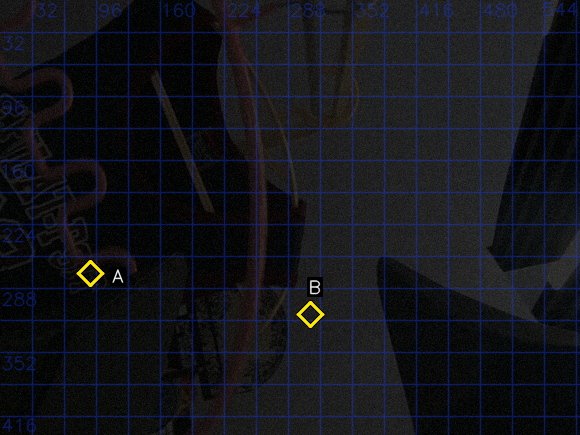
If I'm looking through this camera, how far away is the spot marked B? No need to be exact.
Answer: Approx. 105 centimetres.
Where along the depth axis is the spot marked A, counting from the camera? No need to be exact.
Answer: Approx. 42 centimetres.
